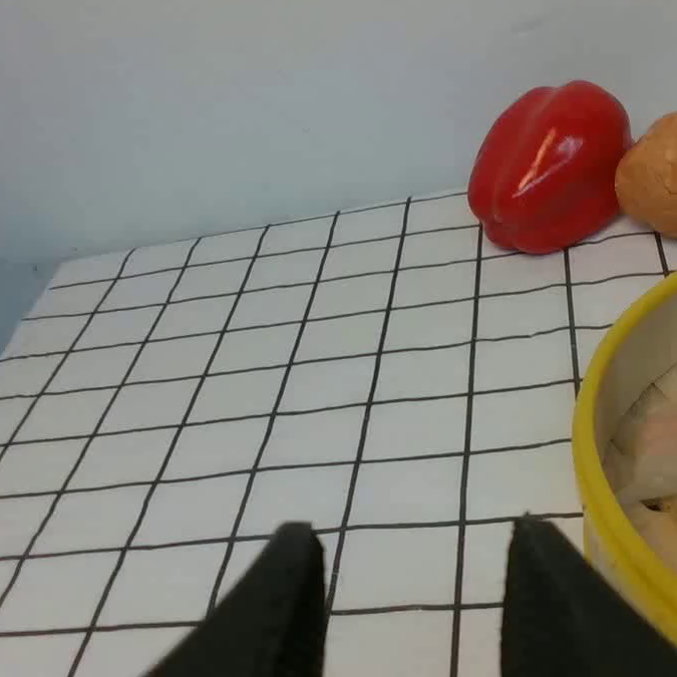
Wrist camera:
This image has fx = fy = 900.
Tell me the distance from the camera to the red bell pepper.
approximately 45.5 cm
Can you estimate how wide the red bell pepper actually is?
approximately 7.1 cm
